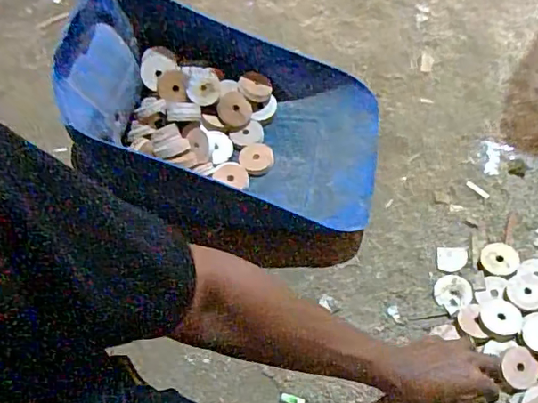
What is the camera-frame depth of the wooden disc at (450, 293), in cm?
71.4
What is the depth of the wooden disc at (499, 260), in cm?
72.4
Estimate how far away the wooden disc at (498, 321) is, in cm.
67.6
